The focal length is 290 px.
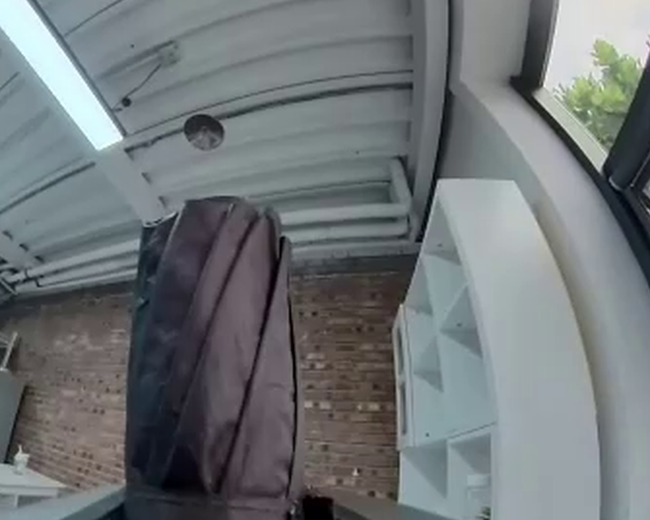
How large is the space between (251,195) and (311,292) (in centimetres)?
82.5

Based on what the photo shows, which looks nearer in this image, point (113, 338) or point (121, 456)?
point (121, 456)

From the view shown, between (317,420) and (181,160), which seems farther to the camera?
(181,160)

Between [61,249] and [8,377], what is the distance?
1412 mm

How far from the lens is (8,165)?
4.682 ft

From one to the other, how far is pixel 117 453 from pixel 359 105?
8.708ft

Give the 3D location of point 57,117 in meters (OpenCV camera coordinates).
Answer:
(-1.536, -1.046, 1.339)

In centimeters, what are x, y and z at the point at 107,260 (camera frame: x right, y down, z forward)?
(-174.9, -8.9, 200.0)

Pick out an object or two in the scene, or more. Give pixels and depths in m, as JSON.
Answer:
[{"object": "umbrella", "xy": [206, 493], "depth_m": 0.059}]

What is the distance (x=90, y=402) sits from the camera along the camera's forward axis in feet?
4.905

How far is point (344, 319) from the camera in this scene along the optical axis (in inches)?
73.23

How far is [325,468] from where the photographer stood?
1313 mm

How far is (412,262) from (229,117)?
1468 mm

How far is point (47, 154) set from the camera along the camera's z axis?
4.876 ft

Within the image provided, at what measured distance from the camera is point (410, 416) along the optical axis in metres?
1.122

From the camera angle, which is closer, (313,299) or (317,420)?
(317,420)

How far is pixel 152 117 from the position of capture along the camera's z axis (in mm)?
1545

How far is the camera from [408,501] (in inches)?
43.52
